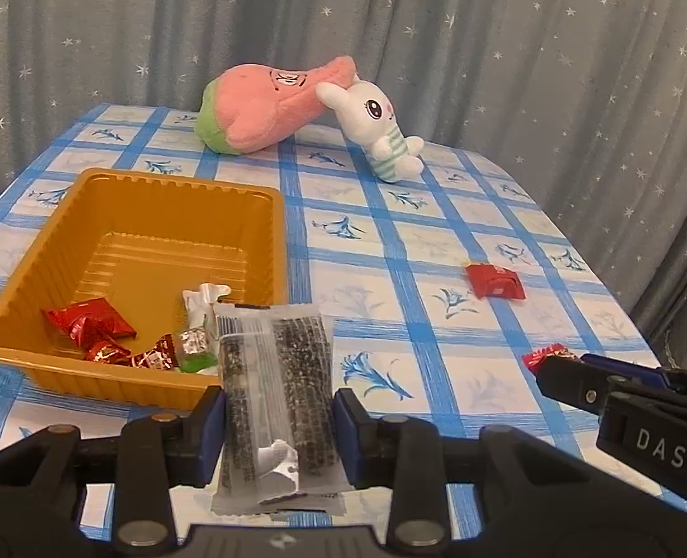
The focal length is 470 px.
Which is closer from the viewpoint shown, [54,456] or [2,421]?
[54,456]

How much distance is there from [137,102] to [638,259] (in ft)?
4.394

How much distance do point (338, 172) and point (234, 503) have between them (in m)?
0.619

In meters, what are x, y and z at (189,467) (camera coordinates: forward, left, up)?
(0.090, 0.031, -0.040)

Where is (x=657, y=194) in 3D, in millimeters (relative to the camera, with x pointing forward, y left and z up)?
(1085, -878, 228)

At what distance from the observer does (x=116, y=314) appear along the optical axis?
348mm

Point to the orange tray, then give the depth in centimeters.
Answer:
(143, 199), 45.0 centimeters

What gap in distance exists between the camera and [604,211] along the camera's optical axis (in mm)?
1178

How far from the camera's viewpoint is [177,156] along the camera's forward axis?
634 mm

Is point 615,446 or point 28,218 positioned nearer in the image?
point 615,446

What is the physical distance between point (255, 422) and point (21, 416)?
24.2 centimetres

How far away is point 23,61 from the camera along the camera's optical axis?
708 millimetres

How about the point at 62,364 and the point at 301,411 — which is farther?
the point at 62,364

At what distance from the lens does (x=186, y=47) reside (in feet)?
2.538

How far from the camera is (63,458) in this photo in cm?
7.4

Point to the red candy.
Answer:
(540, 354)

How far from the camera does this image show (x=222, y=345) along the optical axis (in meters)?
0.154

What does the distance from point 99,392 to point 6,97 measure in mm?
809

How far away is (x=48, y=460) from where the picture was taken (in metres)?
0.072
